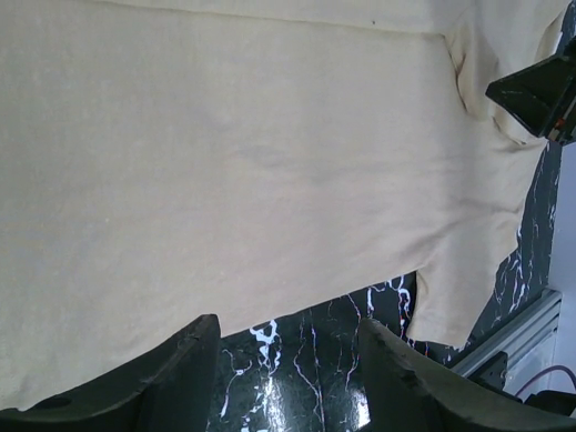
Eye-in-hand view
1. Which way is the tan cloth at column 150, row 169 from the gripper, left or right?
I'm going with left.
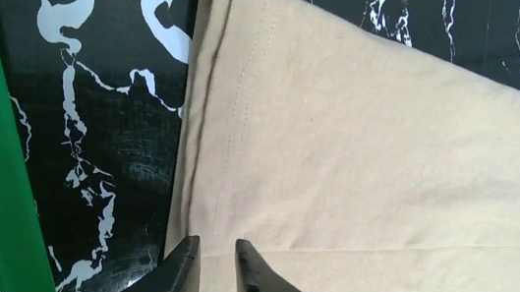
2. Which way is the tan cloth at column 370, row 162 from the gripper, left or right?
I'm going with right.
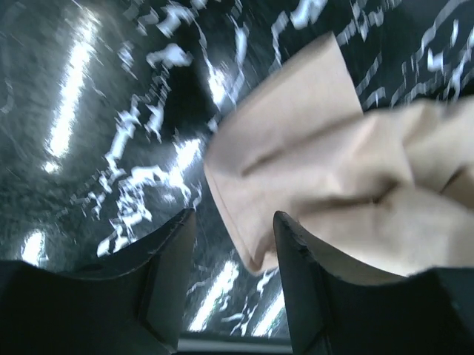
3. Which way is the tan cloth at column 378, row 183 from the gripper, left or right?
I'm going with right.
